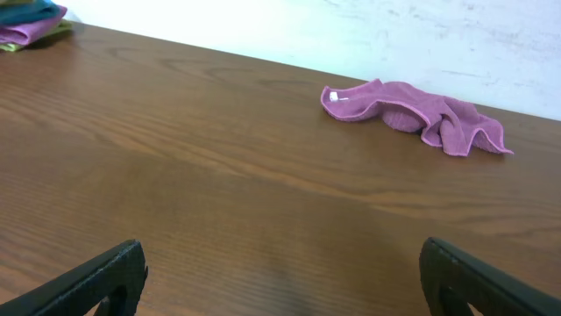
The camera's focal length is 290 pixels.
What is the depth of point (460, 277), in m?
0.07
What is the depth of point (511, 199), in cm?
36.3
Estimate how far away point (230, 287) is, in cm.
23.7
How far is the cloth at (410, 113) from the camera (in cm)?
45.7
